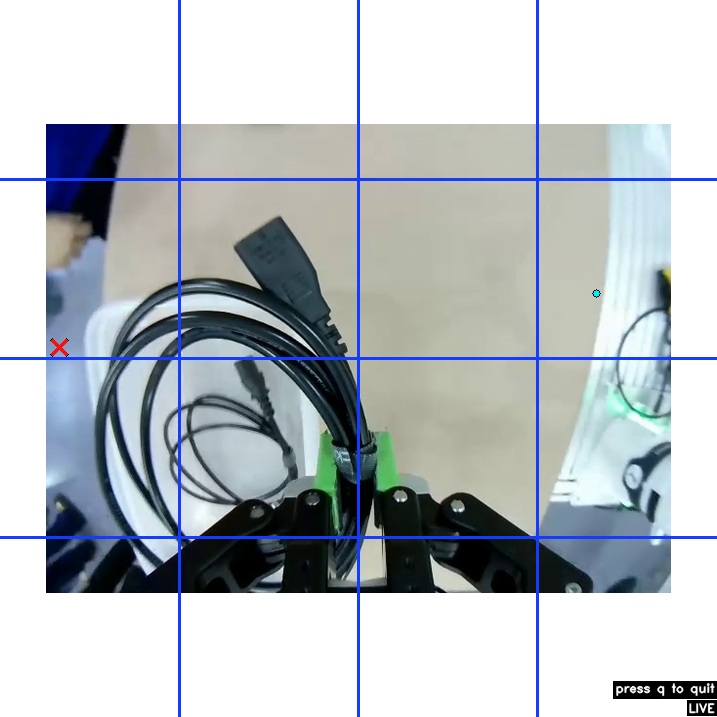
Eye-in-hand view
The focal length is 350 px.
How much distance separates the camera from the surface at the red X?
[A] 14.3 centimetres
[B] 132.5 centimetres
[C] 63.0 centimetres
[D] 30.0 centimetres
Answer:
B
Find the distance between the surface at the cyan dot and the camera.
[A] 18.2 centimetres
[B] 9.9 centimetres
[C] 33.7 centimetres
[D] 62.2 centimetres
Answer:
C
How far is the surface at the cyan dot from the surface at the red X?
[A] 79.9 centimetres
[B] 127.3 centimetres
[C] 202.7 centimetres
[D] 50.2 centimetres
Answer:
C
